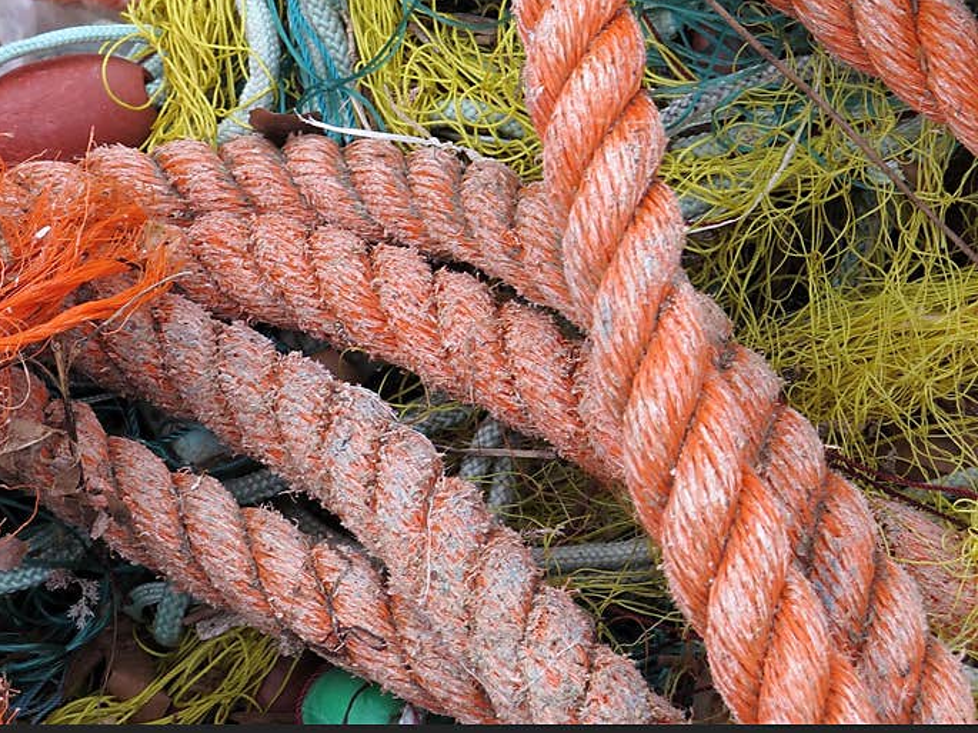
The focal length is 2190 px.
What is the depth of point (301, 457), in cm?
89.3
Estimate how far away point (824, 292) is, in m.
0.959
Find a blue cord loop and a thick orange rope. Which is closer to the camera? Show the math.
Blue cord loop: pixel (17, 53), depth ≈ 105.5 cm
Thick orange rope: pixel (380, 507), depth ≈ 86.6 cm
Comparison: 86.6 < 105.5
Answer: thick orange rope
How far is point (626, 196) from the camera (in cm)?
79.5
